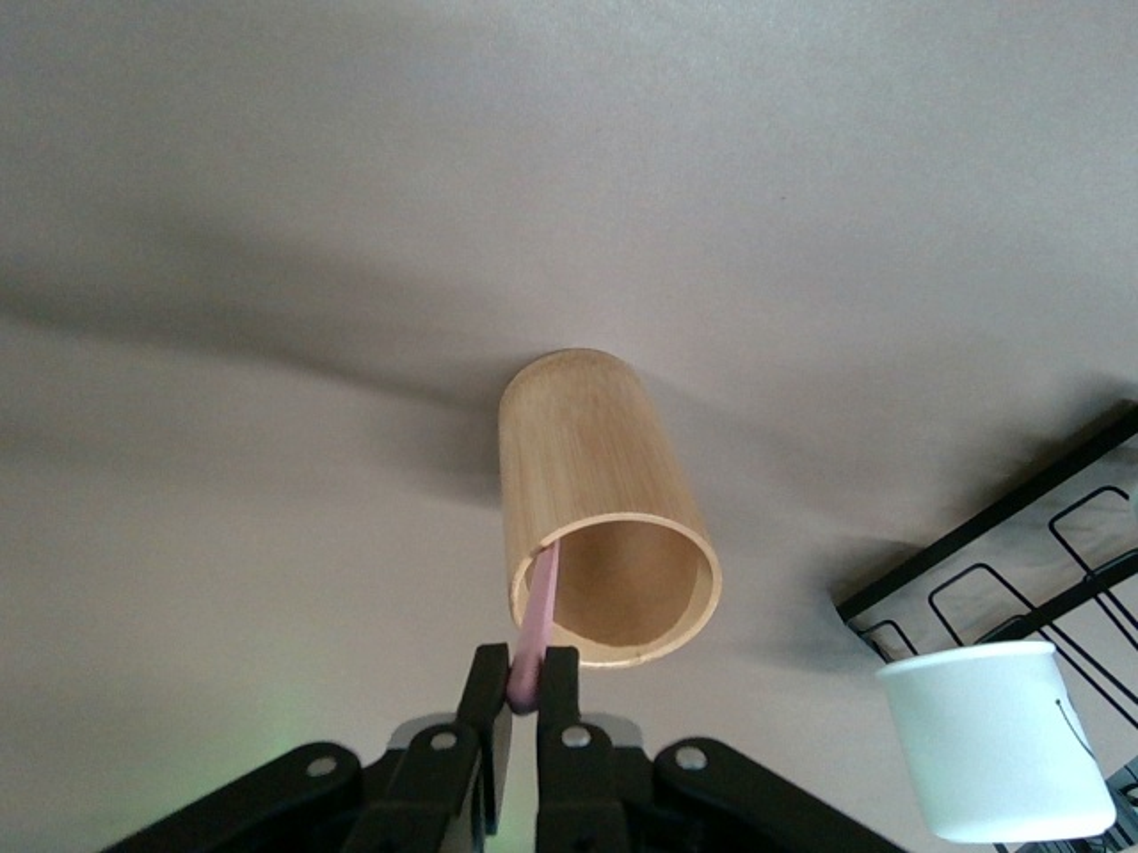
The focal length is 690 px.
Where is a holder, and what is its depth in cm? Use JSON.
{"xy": [596, 505], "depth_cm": 23.4}
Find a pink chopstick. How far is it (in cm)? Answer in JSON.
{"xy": [536, 612], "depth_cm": 18.1}
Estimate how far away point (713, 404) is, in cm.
36.3
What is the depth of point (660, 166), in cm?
29.3
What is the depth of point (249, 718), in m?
0.46
